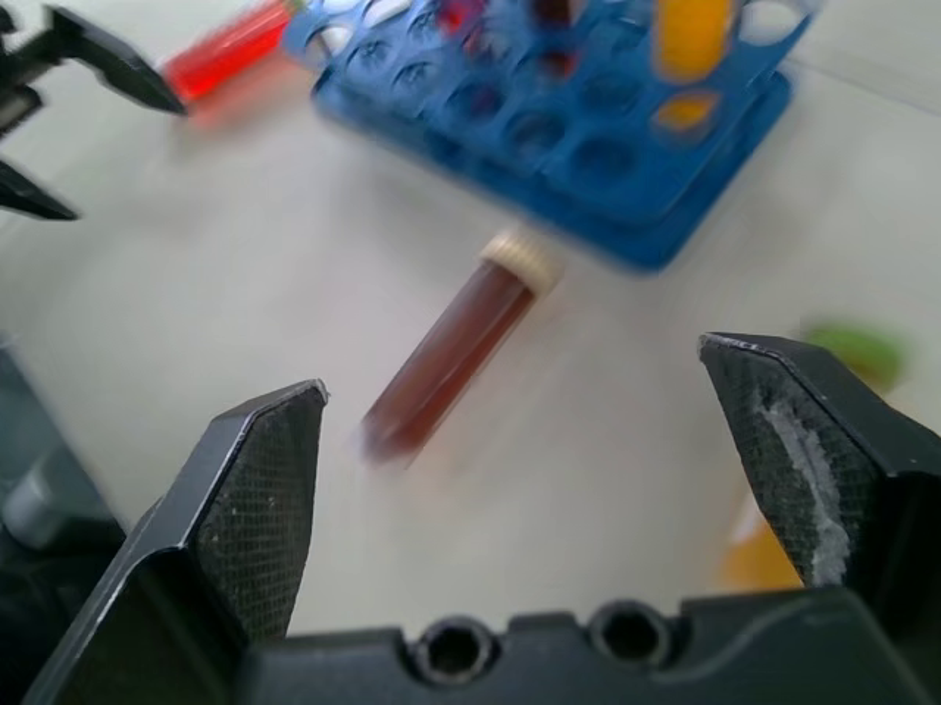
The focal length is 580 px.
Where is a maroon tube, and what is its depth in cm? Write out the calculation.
Location: (440, 345)
Edges: (366, 454), (542, 239)
Size in pixels = sqrt((542 - 366)^2 + (454 - 239)^2) = 278 px
Real size: about 12.5 cm
Depth = focal length * real size / size in pixels = 580 * 12.5 / 278 = 26.1 cm
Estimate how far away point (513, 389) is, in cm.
24.4
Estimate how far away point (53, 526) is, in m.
0.369
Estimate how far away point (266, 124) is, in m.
0.340
